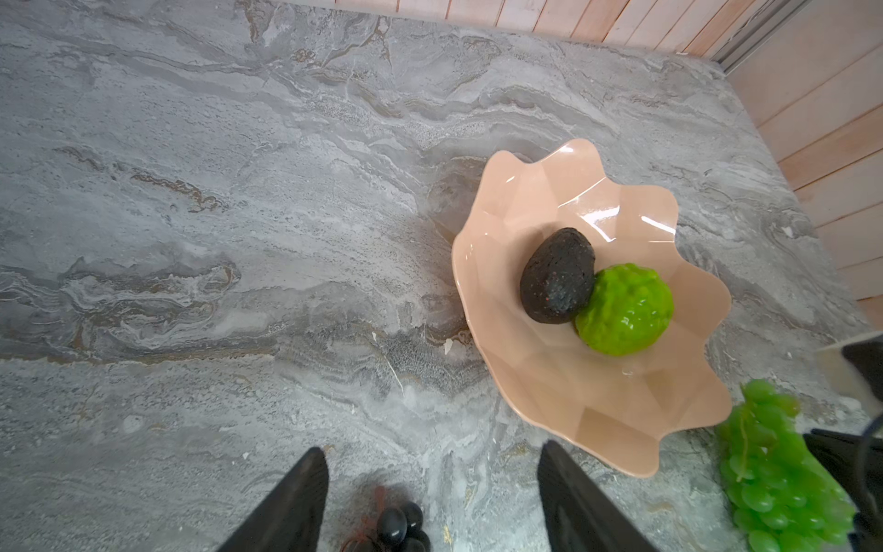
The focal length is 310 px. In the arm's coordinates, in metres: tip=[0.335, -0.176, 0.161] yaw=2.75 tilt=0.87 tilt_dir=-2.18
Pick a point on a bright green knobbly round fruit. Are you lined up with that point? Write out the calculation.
Bright green knobbly round fruit: pixel (624, 311)
Where the gripper would land, going straight down: (380, 437)
Offset right in the image ≈ 0.175 m
Offset up in the image ≈ 0.081 m
Image right, in the arm's axes = (cos(yaw), sin(yaw)) = (cos(2.75), sin(2.75)) = (-0.924, 0.382)
Image up, in the arm's axes = (-sin(yaw), cos(yaw)) = (-0.382, -0.924)
Move = offset right × image right + offset up × image up = 0.175 × (-0.924, 0.382) + 0.081 × (-0.382, -0.924) = (-0.193, -0.008) m
New position = tip + move = (0.335, -0.176) + (-0.193, -0.008) = (0.142, -0.184) m
Distance to move = √((-0.193)² + (-0.008)²) = 0.193 m
Lined up (within 0.02 m)? 0.193 ≥ 0.02, so no
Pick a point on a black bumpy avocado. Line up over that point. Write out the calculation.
Black bumpy avocado: pixel (557, 277)
Where the gripper would land, going straight down: (380, 437)
Offset right in the image ≈ 0.127 m
Offset up in the image ≈ 0.107 m
Image right, in the arm's axes = (cos(yaw), sin(yaw)) = (cos(2.75), sin(2.75)) = (-0.924, 0.382)
Image up, in the arm's axes = (-sin(yaw), cos(yaw)) = (-0.382, -0.924)
Move = offset right × image right + offset up × image up = 0.127 × (-0.924, 0.382) + 0.107 × (-0.382, -0.924) = (-0.158, -0.050) m
New position = tip + move = (0.335, -0.176) + (-0.158, -0.050) = (0.177, -0.226) m
Distance to move = √((-0.158)² + (-0.050)²) = 0.166 m
Lined up already (within 0.02 m)? 0.166 ≥ 0.02, so no
